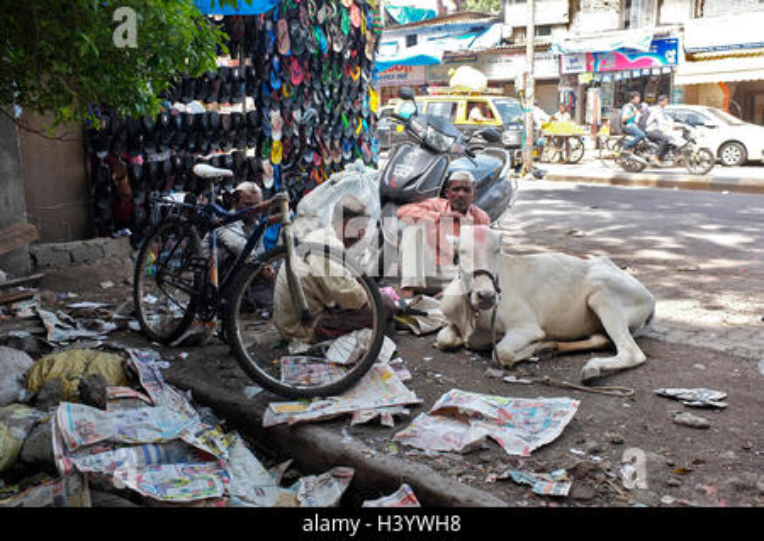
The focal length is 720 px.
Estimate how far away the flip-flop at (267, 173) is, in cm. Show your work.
Opposite edges: (267, 158), (268, 189)
Physical size ≈ 28.6 cm
Size in pixels = √((268 − 267)² + (189 − 158)²) = 31 px
Distance from the camera = focal length × physical size / size in pixels = 720 × 28.6 / 31 = 664.3 cm
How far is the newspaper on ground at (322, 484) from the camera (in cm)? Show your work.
Opposite edges: (292, 489), (354, 471)
Physical size ≈ 25.1 cm
Size in pixels = √((354 − 292)² + (489 − 471)²) = 65 px
Distance from the camera = focal length × physical size / size in pixels = 720 × 25.1 / 65 = 278.0 cm
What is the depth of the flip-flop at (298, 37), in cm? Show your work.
Opposite edges: (296, 18), (298, 55)
Physical size ≈ 35.2 cm
Size in pixels = √((298 − 296)² + (55 − 18)²) = 37 px
Distance from the camera = focal length × physical size / size in pixels = 720 × 35.2 / 37 = 685.0 cm
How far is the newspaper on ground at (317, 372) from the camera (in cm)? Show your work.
Opposite edges: (279, 370), (346, 370)
Physical size ≈ 32.7 cm
Size in pixels = 346 − 279 = 67 px
Distance from the camera = focal length × physical size / size in pixels = 720 × 32.7 / 67 = 351.4 cm
